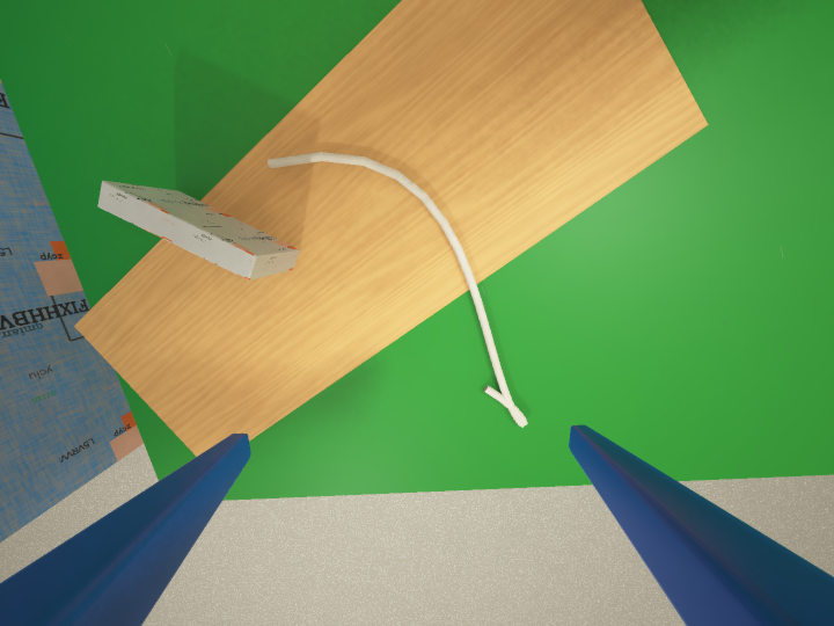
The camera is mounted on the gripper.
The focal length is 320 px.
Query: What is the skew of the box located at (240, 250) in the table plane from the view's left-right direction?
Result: 25 deg
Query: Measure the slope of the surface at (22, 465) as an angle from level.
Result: 90 deg
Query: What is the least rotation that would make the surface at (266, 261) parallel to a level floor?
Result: 90 deg
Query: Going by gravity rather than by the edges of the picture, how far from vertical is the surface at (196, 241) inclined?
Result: 90 deg
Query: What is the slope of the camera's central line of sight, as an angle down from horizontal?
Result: 74 deg
